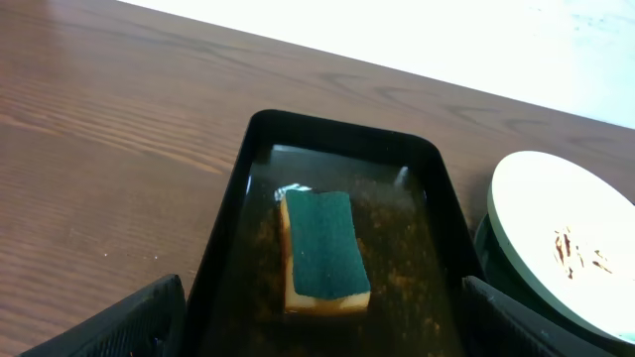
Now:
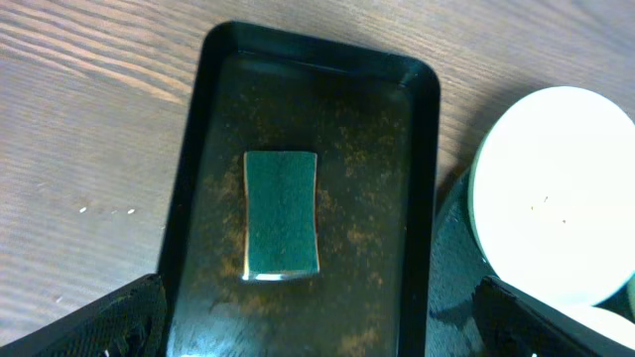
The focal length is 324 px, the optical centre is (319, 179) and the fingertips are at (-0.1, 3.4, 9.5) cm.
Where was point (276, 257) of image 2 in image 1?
[323, 280]
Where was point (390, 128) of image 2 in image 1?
[405, 193]
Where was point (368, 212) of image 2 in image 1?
[405, 258]
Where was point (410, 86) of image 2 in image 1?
[413, 163]
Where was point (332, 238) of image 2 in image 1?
[374, 281]
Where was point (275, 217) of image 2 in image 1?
[318, 246]
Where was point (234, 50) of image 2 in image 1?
[268, 137]
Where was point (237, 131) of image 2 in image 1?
[271, 191]
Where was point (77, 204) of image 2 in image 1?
[105, 247]
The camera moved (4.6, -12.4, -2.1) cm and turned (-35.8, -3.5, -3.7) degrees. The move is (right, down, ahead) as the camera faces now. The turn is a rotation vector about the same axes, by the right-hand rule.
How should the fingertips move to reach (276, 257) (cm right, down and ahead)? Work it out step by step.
In image 1: (323, 280)
Lens distortion: small
Corrected for the turn = (323, 280) rotated by (35.8, 3.5, 3.7) degrees = (344, 71)
Disparity in y = 71 - 257 = -186 px
Pixels from centre = 71 - 179 = -108 px
Depth = (focal length · move down - pixels from centre · move ahead) / disparity = (324 · (-12.4) - (-108) · (-2.1)) / (-186) = (-4017.6 - 226.8) / (-186) = -4244.4 / (-186) = 22.8 cm
Right of the camera = (x - centre x) · depth / focal length = (276 - 319) · 22.8 / 324 = -3.0 cm
Down from the camera = (y - centre y) · depth / focal length = (257 - 179) · 22.8 / 324 = 5.5 cm
Offset = (right, down, depth) - fingertips = (-3.0, 5.5, 22.8) - (-0.1, 3.4, 9.5) = (-2.9, 2.1, 13.3) cm
Would closing now pinch that exact spot? no
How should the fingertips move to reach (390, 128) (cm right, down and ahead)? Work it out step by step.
In image 1: (405, 193)
Lens distortion: small
Corrected for the turn = (405, 193) rotated by (35.8, 3.5, 3.7) degrees = (452, -28)
Disparity in y = -28 - 128 = -156 px
Pixels from centre = -28 - 179 = -207 px
Depth = (focal length · move down - pixels from centre · move ahead) / disparity = (324 · (-12.4) - (-207) · (-2.1)) / (-156) = (-4017.6 - 434.7) / (-156) = -4452.3 / (-156) = 28.5 cm
Right of the camera = (x - centre x) · depth / focal length = (390 - 319) · 28.5 / 324 = 6.2 cm
Down from the camera = (y - centre y) · depth / focal length = (128 - 179) · 28.5 / 324 = -4.5 cm
Offset = (right, down, depth) - fingertips = (6.2, -4.5, 28.5) - (-0.1, 3.4, 9.5) = (6.3, -7.9, 19.0) cm
Would closing now pinch that exact spot? no
